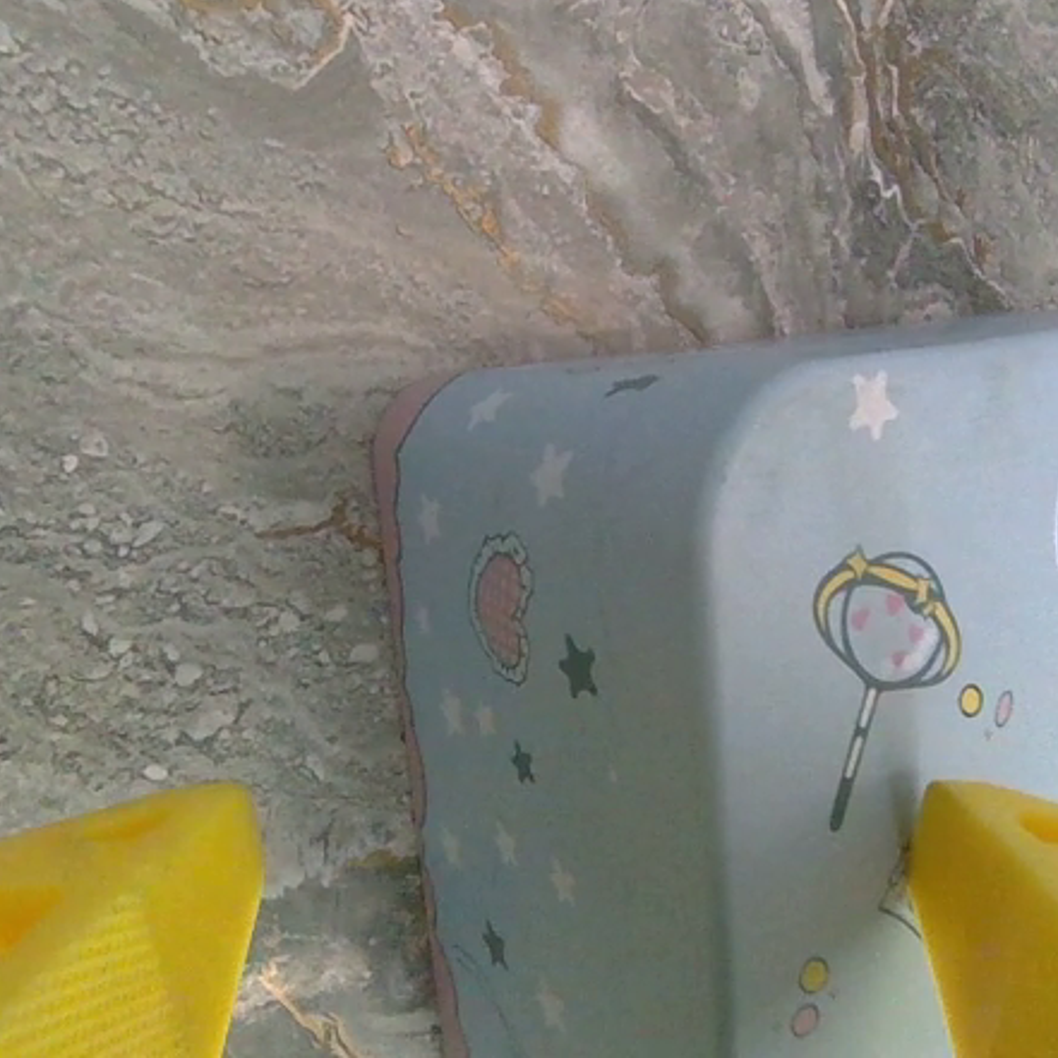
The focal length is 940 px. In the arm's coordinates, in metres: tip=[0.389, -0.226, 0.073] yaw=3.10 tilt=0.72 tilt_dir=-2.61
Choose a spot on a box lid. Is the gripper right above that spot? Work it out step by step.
Box lid: at (802, 696)
Going straight down, the gripper lands at: (573, 831)
Error right in the image ≈ 0.009 m
Error up in the image ≈ 0.017 m
Image right, in the arm's axes = (cos(yaw), sin(yaw)) = (cos(3.10), sin(3.10)) = (-0.999, 0.042)
Image up, in the arm's axes = (-sin(yaw), cos(yaw)) = (-0.042, -0.999)
Move = error right * image right + error up * image up = 0.009 * (-0.999, 0.042) + 0.017 * (-0.042, -0.999) = (-0.010, -0.017) m
New position = tip + move = (0.389, -0.226) + (-0.010, -0.017) = (0.379, -0.243) m
Length of the move = sqrt((-0.010)^2 + (-0.017)^2) = 0.01972 m
Lined up (within 0.02 m)? 0.01972 < 0.02, so yes
